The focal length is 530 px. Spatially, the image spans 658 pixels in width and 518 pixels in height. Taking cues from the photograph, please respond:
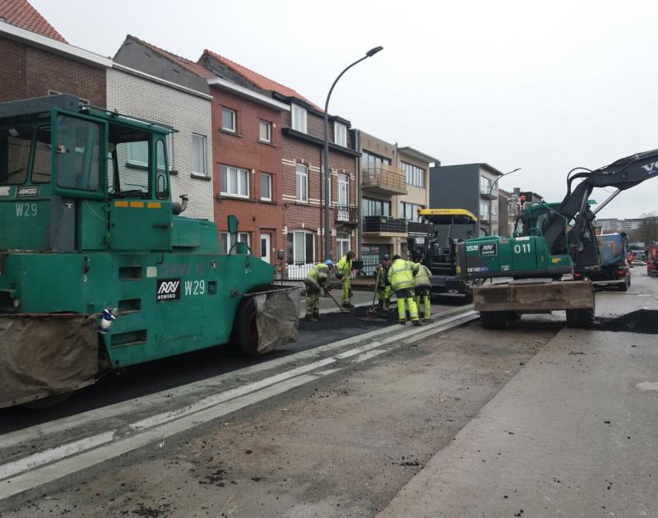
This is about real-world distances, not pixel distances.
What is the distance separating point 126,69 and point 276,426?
1433 centimetres

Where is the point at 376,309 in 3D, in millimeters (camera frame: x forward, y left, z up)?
(13672, -1214, -1298)

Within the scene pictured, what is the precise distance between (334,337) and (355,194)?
67.6 ft

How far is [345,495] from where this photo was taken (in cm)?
373

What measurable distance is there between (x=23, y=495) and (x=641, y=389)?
6.47 meters

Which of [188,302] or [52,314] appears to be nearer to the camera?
[52,314]

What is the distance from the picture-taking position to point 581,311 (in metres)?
11.2

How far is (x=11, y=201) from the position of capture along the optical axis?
579cm

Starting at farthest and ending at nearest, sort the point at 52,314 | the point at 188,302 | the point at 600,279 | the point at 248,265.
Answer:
the point at 600,279
the point at 248,265
the point at 188,302
the point at 52,314

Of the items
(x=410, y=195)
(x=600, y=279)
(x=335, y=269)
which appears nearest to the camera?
(x=335, y=269)

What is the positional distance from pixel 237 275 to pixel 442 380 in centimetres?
329

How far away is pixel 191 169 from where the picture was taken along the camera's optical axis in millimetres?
18688

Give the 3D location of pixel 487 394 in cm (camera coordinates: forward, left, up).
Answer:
(633, -188, -161)

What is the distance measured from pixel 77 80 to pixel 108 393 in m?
11.7

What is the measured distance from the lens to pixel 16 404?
5164mm

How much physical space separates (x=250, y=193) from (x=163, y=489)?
18.4m

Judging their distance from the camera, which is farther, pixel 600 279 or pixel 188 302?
pixel 600 279

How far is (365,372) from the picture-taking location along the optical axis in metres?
7.56

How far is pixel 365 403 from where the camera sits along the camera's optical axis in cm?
602

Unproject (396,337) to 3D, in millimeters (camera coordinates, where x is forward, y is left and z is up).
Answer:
(10406, -1309, -1534)

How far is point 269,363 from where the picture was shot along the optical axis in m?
8.02

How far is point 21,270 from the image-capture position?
5.12m

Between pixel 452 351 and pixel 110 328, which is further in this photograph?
pixel 452 351
